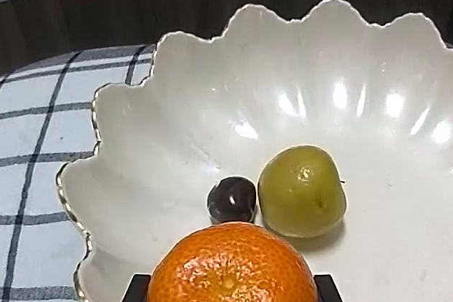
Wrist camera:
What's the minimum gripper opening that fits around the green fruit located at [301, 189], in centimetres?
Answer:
4.2
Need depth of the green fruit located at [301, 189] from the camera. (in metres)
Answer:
0.211
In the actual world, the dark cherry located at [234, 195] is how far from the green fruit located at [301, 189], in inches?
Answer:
1.6
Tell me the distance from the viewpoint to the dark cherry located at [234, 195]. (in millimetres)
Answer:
235
